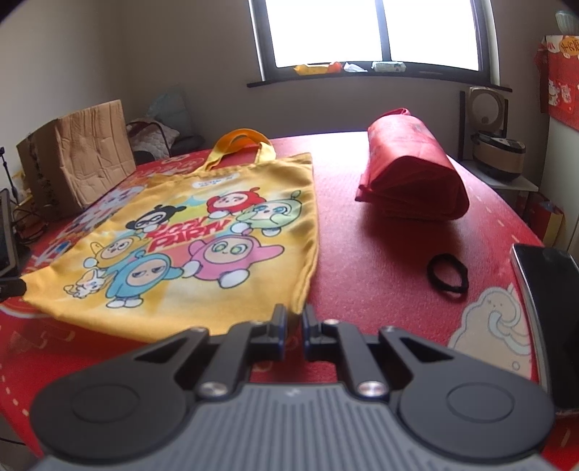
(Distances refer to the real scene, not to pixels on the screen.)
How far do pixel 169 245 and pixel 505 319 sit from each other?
1.051ft

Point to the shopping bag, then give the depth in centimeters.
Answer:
(217, 231), 28.0 centimeters

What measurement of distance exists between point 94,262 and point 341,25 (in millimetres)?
1655

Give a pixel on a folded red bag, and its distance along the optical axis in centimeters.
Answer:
[412,177], 23.5 centimeters

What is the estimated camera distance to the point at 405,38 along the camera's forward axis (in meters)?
1.113

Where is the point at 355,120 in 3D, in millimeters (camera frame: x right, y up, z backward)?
(360, 705, -1345)

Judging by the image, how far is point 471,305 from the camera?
16.3 centimetres

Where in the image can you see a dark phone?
(546, 290)

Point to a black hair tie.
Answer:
(447, 273)

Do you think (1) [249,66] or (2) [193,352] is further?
(1) [249,66]

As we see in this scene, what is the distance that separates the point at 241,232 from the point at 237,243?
0.021 metres

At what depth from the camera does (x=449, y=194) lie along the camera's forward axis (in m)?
0.233

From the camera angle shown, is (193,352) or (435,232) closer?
(193,352)

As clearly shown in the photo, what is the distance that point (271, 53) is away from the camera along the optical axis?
125.8 cm

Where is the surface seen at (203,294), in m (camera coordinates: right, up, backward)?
(-0.069, -0.037, -0.200)

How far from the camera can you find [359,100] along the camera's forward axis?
1282 mm

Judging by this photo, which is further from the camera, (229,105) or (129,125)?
(229,105)

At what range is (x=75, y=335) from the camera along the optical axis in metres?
0.178

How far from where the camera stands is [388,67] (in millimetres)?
1152

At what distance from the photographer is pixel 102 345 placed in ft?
0.546

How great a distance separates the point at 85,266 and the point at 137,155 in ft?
3.454
